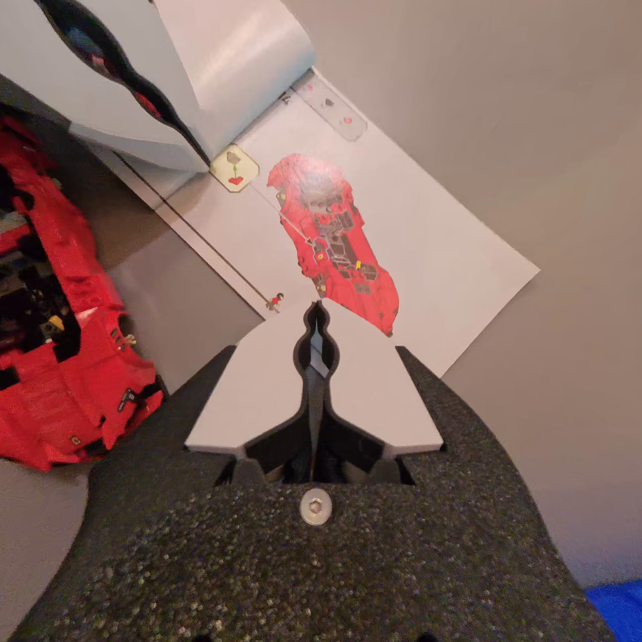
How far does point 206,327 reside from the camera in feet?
0.470

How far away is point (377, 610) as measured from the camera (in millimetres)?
39

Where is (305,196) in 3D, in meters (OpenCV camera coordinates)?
(-0.009, -0.070, 0.152)

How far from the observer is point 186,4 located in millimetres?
145

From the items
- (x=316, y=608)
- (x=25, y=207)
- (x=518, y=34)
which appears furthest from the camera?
(x=518, y=34)

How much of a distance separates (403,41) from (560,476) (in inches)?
10.49

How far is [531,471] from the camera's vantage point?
0.473 feet

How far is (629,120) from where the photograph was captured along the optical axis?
0.550 feet

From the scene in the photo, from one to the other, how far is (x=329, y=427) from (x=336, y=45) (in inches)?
8.42

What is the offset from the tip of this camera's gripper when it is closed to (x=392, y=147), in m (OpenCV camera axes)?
(0.044, -0.092, 0.013)

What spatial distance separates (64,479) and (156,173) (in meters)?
0.164

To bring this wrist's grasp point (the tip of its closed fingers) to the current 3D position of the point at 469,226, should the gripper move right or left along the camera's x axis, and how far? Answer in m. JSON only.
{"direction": "right", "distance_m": 0.088}

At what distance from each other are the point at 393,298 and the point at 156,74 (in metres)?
0.146

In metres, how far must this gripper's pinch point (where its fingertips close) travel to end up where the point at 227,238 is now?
0.061

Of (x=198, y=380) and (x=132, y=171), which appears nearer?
(x=198, y=380)

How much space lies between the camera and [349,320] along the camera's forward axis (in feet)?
0.362

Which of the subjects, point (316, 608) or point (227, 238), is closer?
point (316, 608)

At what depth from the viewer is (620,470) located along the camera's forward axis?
0.146 metres

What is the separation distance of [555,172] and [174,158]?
0.215 m

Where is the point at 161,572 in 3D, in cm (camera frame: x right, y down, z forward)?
(-2.5, 3.9, 4.2)

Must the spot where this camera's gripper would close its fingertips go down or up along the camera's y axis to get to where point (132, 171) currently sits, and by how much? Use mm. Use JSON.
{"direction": "up", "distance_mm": 73}

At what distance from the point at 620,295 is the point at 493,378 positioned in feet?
0.301

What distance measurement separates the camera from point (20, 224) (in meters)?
0.129

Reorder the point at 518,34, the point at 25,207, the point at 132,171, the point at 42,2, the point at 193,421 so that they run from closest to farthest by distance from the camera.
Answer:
the point at 193,421 < the point at 42,2 < the point at 25,207 < the point at 132,171 < the point at 518,34

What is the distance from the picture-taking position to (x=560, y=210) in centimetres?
16.0

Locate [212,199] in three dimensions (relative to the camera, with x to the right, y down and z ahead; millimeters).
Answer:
(-60, -67, 149)

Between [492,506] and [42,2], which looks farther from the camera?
[42,2]
